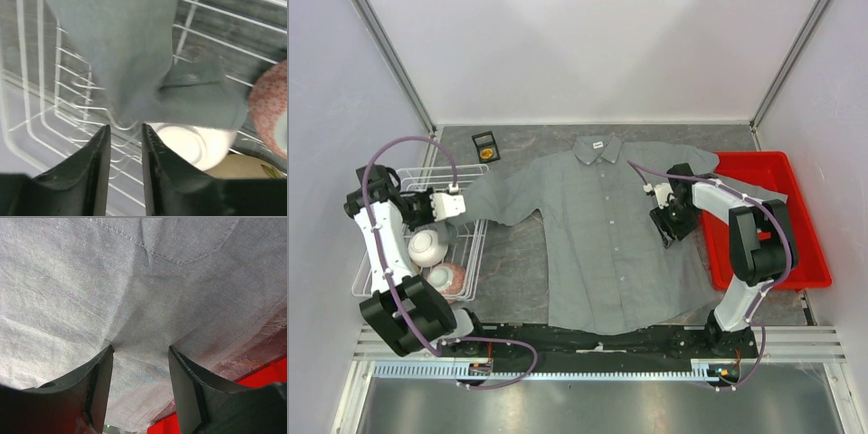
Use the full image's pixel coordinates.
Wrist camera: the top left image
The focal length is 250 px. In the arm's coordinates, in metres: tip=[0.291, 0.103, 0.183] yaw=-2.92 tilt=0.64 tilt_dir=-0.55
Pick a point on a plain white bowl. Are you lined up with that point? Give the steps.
Plain white bowl: pixel (191, 142)
Spot straight below the gripper: (198, 57)
Error right in the picture ≈ 0.017 m (measured parallel to the ground, though from here the point appears left of the landing spot)
Error up in the picture ≈ -0.075 m
Picture right, in the arm's axes = (cos(yaw), sin(yaw)) = (cos(-2.92), sin(-2.92)) = (-0.976, -0.220)
Picture up, in the arm's axes = (-sin(yaw), cos(yaw)) = (0.220, -0.976)
Move = error right · picture right + error up · picture up = 0.017 · (-0.976, -0.220) + (-0.075) · (0.220, -0.976) = (-0.033, 0.069) m
Goal = tip + move = (0.291, 0.103) + (-0.033, 0.069) = (0.258, 0.172) m
Distance to move = √((-0.033)² + 0.069²) = 0.076 m
Lined up (within 0.02 m)? 0.076 ≥ 0.02, so no
